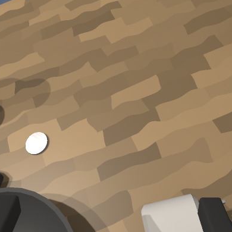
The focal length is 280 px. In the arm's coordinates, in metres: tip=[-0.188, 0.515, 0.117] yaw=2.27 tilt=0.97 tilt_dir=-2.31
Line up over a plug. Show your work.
Plug: pixel (172, 215)
Going straight down, the gripper lands at: (134, 224)
Gap right in the picture ≈ 0.027 m
Gap up in the picture ≈ 0.001 m
Picture right, in the arm's axes = (cos(yaw), sin(yaw)) = (cos(2.27), sin(2.27)) = (-0.644, 0.765)
Picture up, in the arm's axes = (-sin(yaw), cos(yaw)) = (-0.765, -0.644)
Move = gap right * picture right + gap up * picture up = 0.027 * (-0.644, 0.765) + 0.001 * (-0.765, -0.644) = (-0.018, 0.020) m
Target = tip + move = (-0.188, 0.515) + (-0.018, 0.020) = (-0.206, 0.535) m
Length of the move = sqrt((-0.018)^2 + 0.020^2) = 0.027 m
Lined up before moving (within 0.02 m)? 0.027 >= 0.02, so no
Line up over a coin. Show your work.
Coin: pixel (36, 143)
Going straight down, the gripper lands at: (134, 224)
Gap right in the picture ≈ -0.082 m
Gap up in the picture ≈ 0.062 m
Picture right, in the arm's axes = (cos(yaw), sin(yaw)) = (cos(2.27), sin(2.27)) = (-0.644, 0.765)
Picture up, in the arm's axes = (-sin(yaw), cos(yaw)) = (-0.765, -0.644)
Move = gap right * picture right + gap up * picture up = -0.082 * (-0.644, 0.765) + 0.062 * (-0.765, -0.644) = (0.005, -0.103) m
Target = tip + move = (-0.188, 0.515) + (0.005, -0.103) = (-0.183, 0.412) m
Length of the move = sqrt(0.005^2 + (-0.103)^2) = 0.103 m
Lined up before moving (within 0.02 m)? 0.103 >= 0.02, so no
